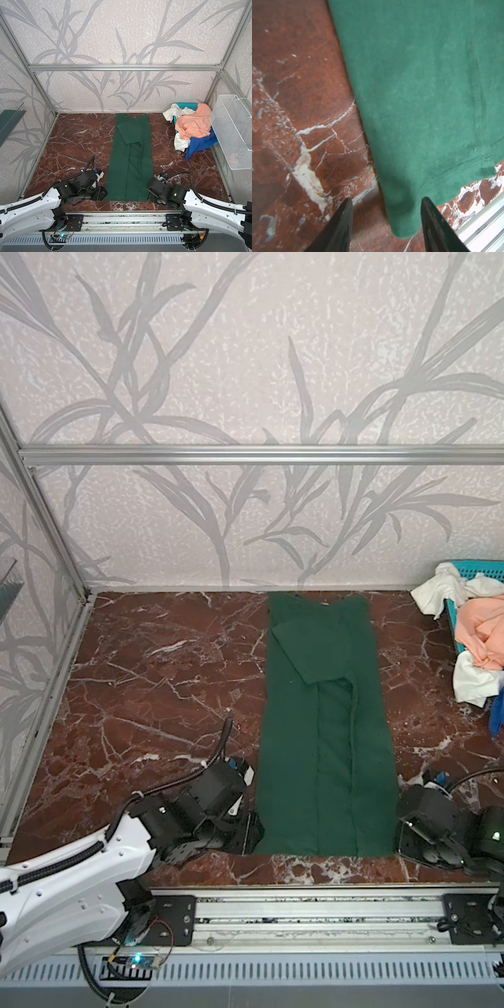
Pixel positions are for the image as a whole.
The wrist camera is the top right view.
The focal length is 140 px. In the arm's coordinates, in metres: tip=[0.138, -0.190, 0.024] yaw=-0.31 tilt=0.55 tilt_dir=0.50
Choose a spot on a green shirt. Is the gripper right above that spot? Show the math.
Green shirt: at (437, 109)
Going straight down, the gripper lands at: (376, 193)
Offset right in the picture: about 0.047 m
Offset up in the picture: about 0.061 m
Picture right, in the arm's axes = (cos(yaw), sin(yaw)) = (cos(-0.31), sin(-0.31)) = (0.952, -0.305)
Picture up, in the arm's axes = (-sin(yaw), cos(yaw)) = (0.305, 0.952)
Move = offset right * picture right + offset up * picture up = 0.047 * (0.952, -0.305) + 0.061 * (0.305, 0.952) = (0.063, 0.044) m
Target = tip + move = (0.138, -0.190) + (0.063, 0.044) = (0.201, -0.146) m
Distance to move = sqrt(0.063^2 + 0.044^2) = 0.077 m
Lined up (within 0.02 m)? 0.077 >= 0.02, so no
